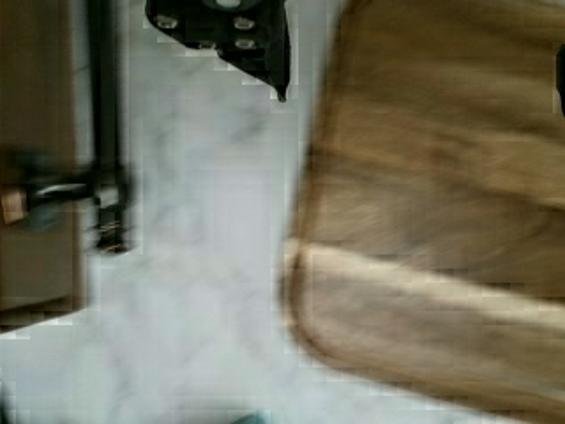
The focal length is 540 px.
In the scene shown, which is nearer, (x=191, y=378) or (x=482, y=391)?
(x=482, y=391)

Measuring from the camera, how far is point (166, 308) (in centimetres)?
41.5

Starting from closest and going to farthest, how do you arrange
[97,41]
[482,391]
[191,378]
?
[97,41] < [482,391] < [191,378]

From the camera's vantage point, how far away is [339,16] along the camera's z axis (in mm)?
405

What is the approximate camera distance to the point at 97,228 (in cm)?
33.4

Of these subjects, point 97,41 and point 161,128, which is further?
point 161,128

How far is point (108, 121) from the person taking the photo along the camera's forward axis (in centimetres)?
34.2

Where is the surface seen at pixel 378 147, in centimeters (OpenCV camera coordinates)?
(7.1, -4.7, 39.6)

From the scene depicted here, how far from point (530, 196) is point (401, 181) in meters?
0.09

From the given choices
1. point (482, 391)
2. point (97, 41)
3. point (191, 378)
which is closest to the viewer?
point (97, 41)

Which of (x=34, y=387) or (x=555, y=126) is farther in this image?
(x=34, y=387)

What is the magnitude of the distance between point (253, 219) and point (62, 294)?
139mm

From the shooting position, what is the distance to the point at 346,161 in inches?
15.63

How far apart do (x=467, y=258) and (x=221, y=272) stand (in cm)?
18.1

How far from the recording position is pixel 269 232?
0.41 m

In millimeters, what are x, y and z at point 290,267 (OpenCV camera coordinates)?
(6, 40, 396)

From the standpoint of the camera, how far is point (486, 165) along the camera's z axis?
391mm

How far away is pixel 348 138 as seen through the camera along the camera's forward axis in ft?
1.30

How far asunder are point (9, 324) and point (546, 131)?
1.219 ft

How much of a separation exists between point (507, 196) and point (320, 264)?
5.70 inches

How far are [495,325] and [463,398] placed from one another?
57 millimetres

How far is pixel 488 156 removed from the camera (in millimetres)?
391

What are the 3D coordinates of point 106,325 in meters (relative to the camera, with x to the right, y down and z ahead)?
(-0.131, 0.085, 0.417)
